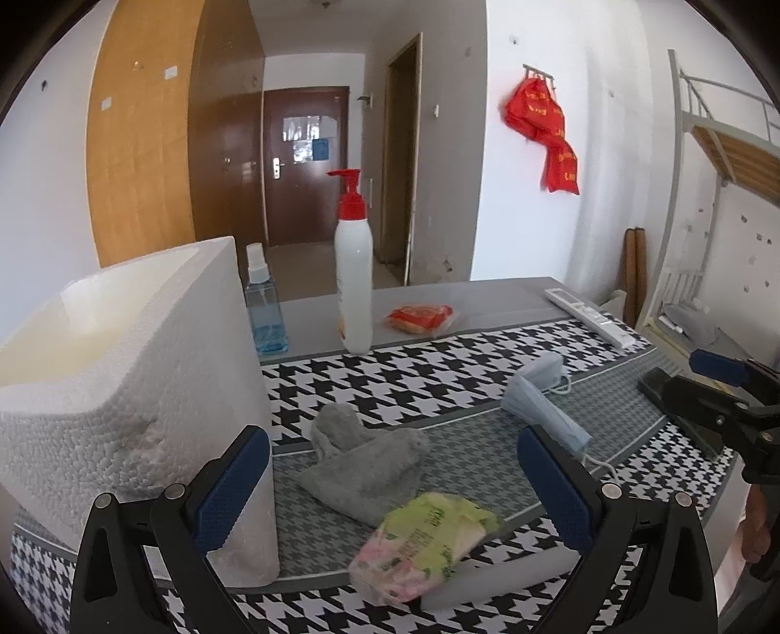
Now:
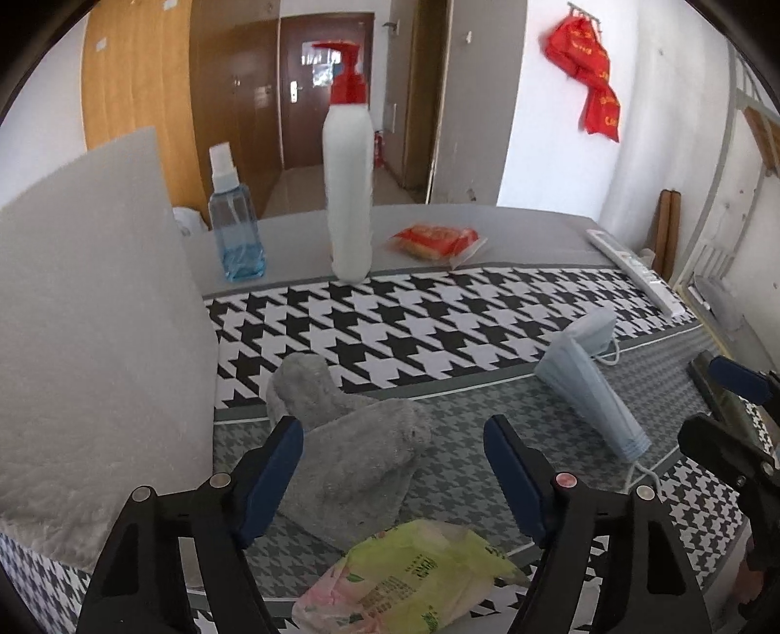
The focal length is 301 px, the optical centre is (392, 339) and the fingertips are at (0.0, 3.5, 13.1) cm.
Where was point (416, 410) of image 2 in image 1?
[418, 433]
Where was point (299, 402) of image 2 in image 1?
[337, 434]
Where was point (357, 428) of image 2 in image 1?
[380, 447]
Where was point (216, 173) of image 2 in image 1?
[251, 268]
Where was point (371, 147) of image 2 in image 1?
[369, 251]
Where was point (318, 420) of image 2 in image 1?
[351, 444]
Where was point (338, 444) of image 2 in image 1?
[368, 458]
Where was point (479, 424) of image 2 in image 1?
[462, 442]
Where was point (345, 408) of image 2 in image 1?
[368, 437]
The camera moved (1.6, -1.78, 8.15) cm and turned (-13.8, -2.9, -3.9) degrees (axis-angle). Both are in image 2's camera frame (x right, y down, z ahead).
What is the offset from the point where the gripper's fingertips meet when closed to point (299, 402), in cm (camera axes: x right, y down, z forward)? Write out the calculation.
Same point in image 1: (337, 434)
Lens distortion: small
Corrected for the turn = (337, 434) rotated by (13.8, 2.9, 3.9) degrees = (351, 355)
Parallax in x = 351 - 299 = 52 px
Pixels from centre = 351 - 392 = -41 px
Depth = (focal length * move right - pixels from centre * move ahead) / parallax = (301 * 1.6 - (-41) * 8.15) / 52 = (481.6 - (-334.15)) / 52 = 815.75 / 52 = 15.7 cm
Right of the camera ≈ -5.1 cm
Down from the camera ≈ 3.4 cm
Offset = (right, down, depth) - fingertips = (-5.1, 3.4, 15.7) - (0.0, 3.5, 13.1) = (-5.1, -0.1, 2.6) cm
If I closed now, would that point be between the fingertips? no
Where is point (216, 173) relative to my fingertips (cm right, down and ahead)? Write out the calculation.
Same point in image 1: (251, 268)
Lens distortion: too large to triangulate
Depth by eye ≈ 18.4 cm
Right of the camera ≈ -14.1 cm
Down from the camera ≈ -13.4 cm
Offset = (right, down, depth) - fingertips = (-14.1, -13.4, 18.4) - (0.0, 3.5, 13.1) = (-14.1, -16.9, 5.3) cm
If I closed now, would that point be between the fingertips? no
